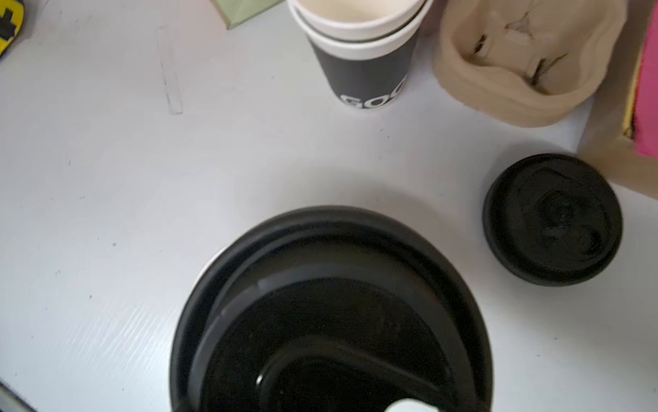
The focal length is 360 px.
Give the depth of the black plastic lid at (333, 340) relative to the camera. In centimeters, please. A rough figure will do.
Somewhere near 8 centimeters.
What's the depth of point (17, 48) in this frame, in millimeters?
It's 372 millimeters away.
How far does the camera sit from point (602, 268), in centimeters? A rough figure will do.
About 24 centimeters.
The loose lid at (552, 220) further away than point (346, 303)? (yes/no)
yes
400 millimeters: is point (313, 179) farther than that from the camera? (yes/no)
no
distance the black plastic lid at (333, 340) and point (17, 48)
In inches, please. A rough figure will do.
Roughly 18 inches in a straight line.
